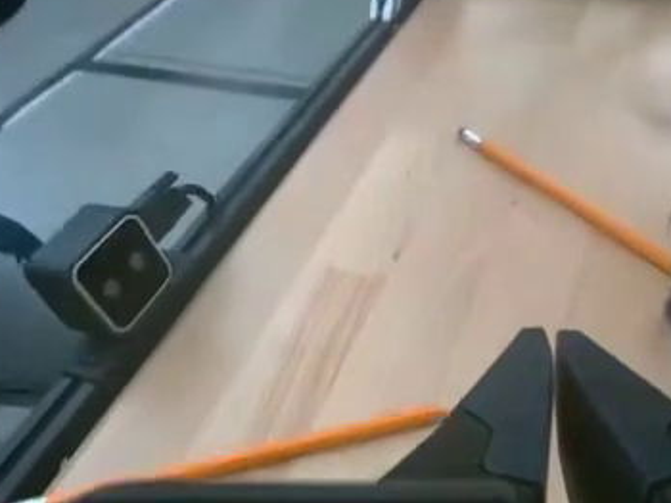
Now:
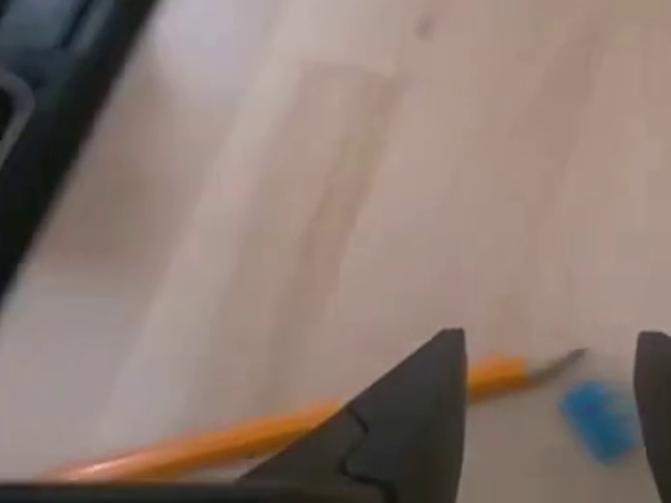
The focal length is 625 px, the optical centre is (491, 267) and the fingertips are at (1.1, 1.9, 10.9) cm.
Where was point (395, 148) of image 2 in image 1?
[376, 312]
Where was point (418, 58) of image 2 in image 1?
[391, 269]
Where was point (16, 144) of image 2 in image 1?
[157, 298]
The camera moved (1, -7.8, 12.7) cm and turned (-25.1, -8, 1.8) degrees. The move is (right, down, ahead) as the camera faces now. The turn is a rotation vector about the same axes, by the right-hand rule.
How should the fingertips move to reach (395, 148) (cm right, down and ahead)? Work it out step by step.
Match in image 1: (376, 312)
Lens distortion: small
With the camera's turn undone = (376, 312) rotated by (25.1, 8, -1.8) degrees = (458, 31)
Disparity in y = 31 - 148 = -117 px
Pixels from centre = 31 - 267 = -236 px
Depth = (focal length * move down - pixels from centre * move ahead) / disparity = (625 * (-7.8) - (-236) * 12.7) / (-117) = (-4875 - (-2997.2)) / (-117) = -1877.8 / (-117) = 16.0 cm
Right of the camera = (x - centre x) * depth / focal length = (395 - 491) * 16.0 / 625 = -2.5 cm
Down from the camera = (y - centre y) * depth / focal length = (148 - 267) * 16.0 / 625 = -3.0 cm
Offset = (right, down, depth) - fingertips = (-2.5, -3.0, 16.0) - (1.1, 1.9, 10.9) = (-3.6, -4.9, 5.1) cm
Is that point where the fingertips would close? no
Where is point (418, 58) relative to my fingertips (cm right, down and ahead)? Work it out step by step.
Match in image 1: (391, 269)
Lens distortion: small
With the camera's turn undone = (391, 269) rotated by (25.1, 8, -1.8) degrees = (470, -20)
Disparity in y = -20 - 58 = -78 px
Pixels from centre = -20 - 267 = -287 px
Depth = (focal length * move down - pixels from centre * move ahead) / disparity = (625 * (-7.8) - (-287) * 12.7) / (-78) = (-4875 - (-3644.9)) / (-78) = -1230.1 / (-78) = 15.8 cm
Right of the camera = (x - centre x) * depth / focal length = (418 - 491) * 15.8 / 625 = -1.8 cm
Down from the camera = (y - centre y) * depth / focal length = (58 - 267) * 15.8 / 625 = -5.3 cm
Offset = (right, down, depth) - fingertips = (-1.8, -5.3, 15.8) - (1.1, 1.9, 10.9) = (-2.9, -7.2, 4.9) cm
Is that point where the fingertips would close? no
